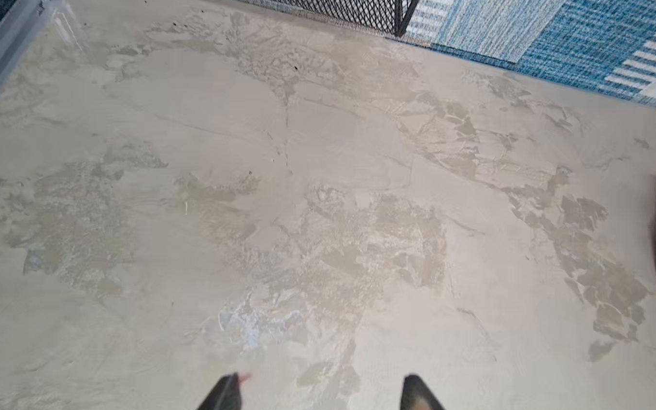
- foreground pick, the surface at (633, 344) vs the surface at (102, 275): the surface at (102, 275)
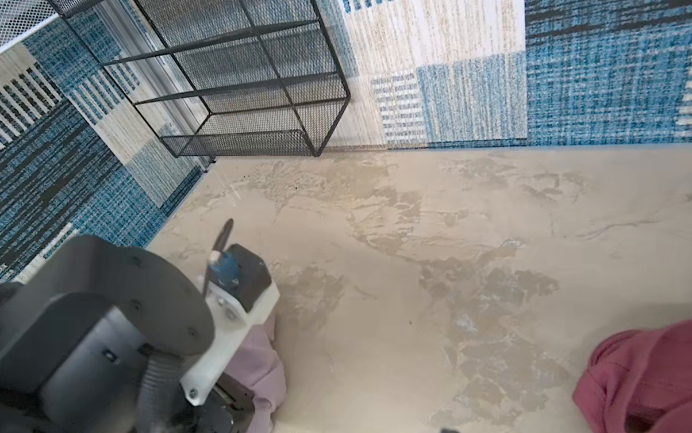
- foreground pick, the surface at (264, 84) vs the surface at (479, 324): the surface at (479, 324)
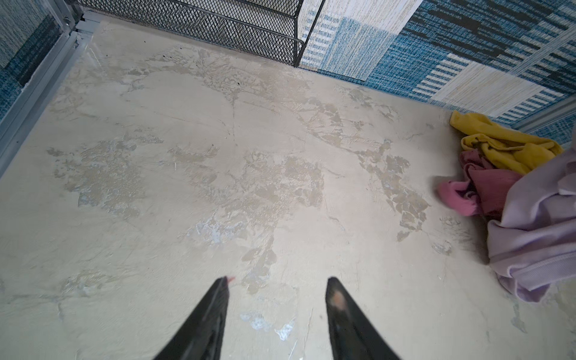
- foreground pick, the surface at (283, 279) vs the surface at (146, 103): the surface at (283, 279)
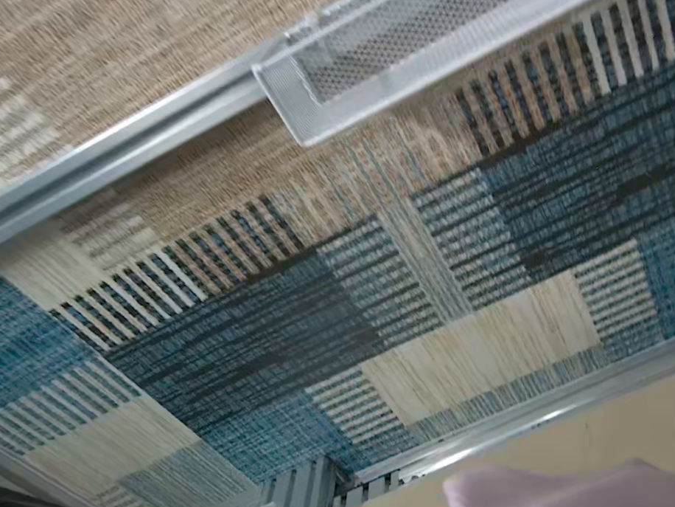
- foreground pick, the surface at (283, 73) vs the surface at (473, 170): the surface at (283, 73)
